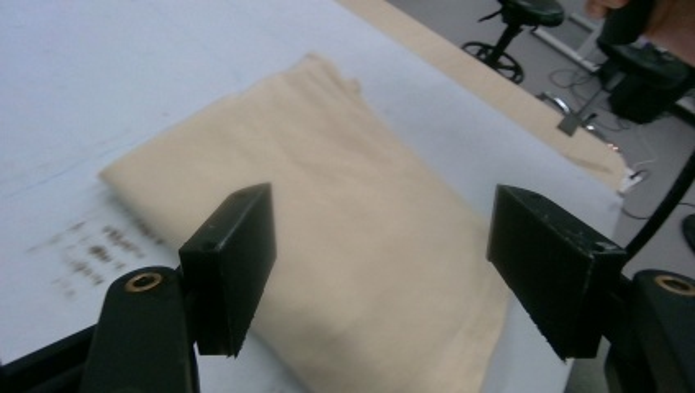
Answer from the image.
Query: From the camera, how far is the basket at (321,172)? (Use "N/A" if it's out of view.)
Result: N/A
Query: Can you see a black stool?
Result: yes
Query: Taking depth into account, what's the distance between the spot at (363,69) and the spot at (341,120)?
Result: 8.6 centimeters
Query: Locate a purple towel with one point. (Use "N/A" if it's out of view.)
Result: N/A
